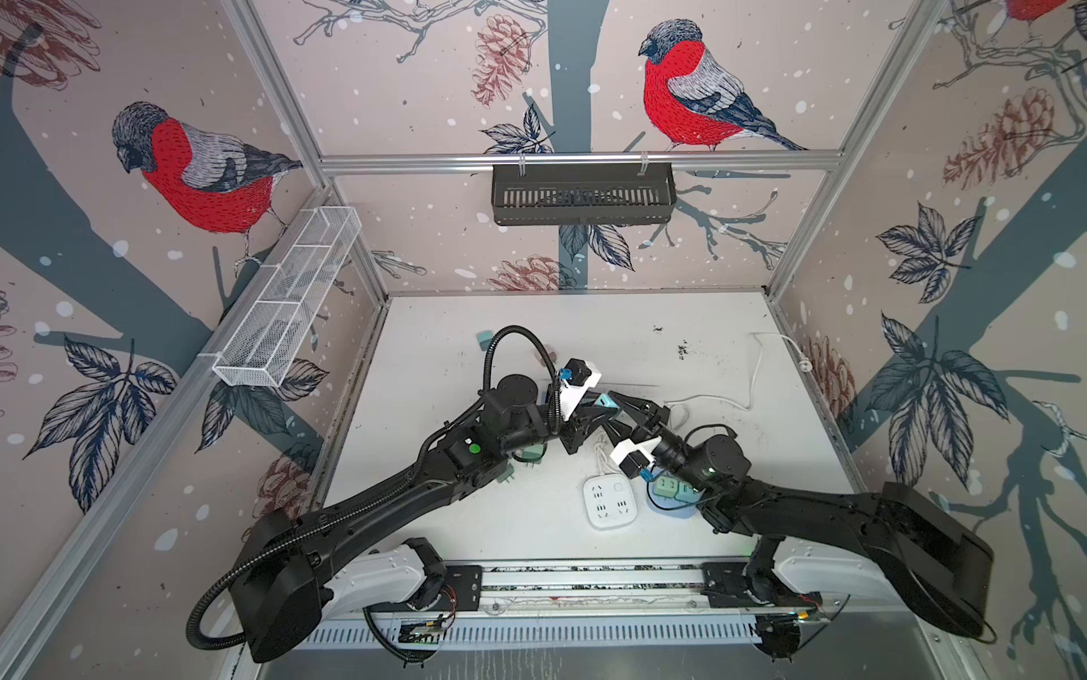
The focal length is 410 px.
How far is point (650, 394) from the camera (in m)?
0.986
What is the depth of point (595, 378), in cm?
60.9
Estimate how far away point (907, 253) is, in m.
0.764
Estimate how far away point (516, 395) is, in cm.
55.6
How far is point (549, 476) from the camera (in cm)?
88.8
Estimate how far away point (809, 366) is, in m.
1.092
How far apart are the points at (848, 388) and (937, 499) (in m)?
0.274
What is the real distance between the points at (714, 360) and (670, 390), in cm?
18.1
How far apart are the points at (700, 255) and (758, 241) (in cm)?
15.9
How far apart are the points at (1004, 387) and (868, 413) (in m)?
0.302
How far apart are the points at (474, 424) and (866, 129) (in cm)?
99.3
